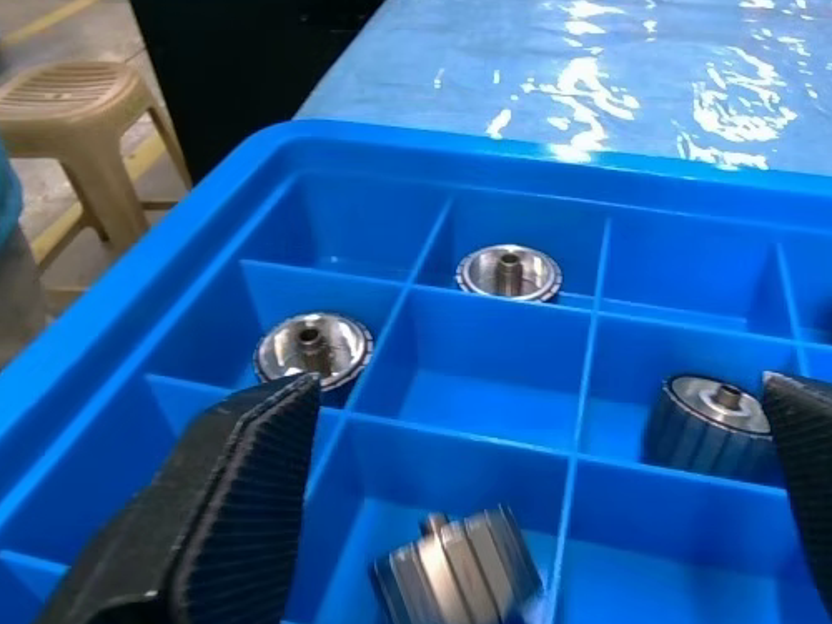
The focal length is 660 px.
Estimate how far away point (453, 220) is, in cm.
22.9
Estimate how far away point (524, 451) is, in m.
0.151
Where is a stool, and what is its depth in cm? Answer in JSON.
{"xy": [59, 107], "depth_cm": 117.6}
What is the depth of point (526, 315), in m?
0.189
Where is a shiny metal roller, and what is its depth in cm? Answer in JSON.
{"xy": [450, 588], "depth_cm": 13.4}
